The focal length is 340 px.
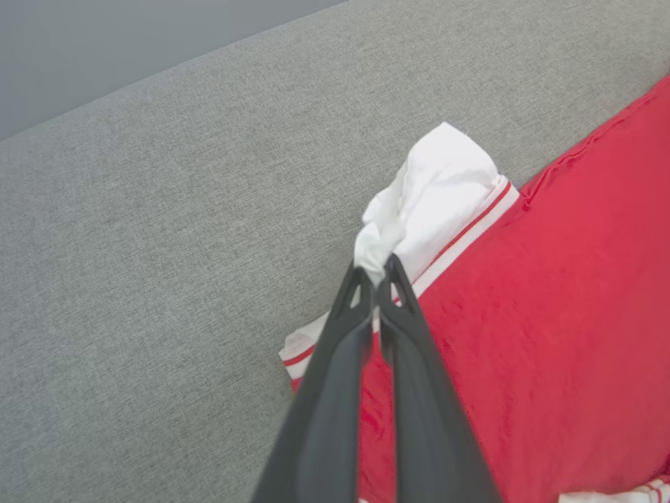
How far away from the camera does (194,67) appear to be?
25.9 cm

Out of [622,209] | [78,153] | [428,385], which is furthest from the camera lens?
[78,153]

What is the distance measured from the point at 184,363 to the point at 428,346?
0.539 feet

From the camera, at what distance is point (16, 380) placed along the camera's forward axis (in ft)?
0.642

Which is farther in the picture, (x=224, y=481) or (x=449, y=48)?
(x=449, y=48)

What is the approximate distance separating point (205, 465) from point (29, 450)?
0.096m

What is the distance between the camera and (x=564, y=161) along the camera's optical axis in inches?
8.51

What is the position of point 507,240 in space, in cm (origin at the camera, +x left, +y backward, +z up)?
(-10.8, -20.5, 0.7)

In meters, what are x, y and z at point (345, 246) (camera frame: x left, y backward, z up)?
(-0.007, -0.207, 0.004)

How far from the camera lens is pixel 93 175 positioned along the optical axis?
229 mm

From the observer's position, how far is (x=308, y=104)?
238mm

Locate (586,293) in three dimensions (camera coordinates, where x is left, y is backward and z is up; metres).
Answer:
(-0.155, -0.197, -0.026)

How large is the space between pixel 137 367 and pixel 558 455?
0.240 metres

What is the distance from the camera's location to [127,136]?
9.39 inches

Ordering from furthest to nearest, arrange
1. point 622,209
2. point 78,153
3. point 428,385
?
point 78,153
point 622,209
point 428,385

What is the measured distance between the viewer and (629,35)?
0.833 ft

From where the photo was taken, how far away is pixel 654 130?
225mm

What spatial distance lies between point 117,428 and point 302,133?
0.662ft

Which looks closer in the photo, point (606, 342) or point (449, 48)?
point (606, 342)

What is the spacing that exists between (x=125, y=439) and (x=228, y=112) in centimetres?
20.6

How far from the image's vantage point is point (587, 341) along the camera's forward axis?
191 millimetres

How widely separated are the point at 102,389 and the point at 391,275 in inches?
7.31

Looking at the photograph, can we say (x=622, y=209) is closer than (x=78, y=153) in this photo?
Yes
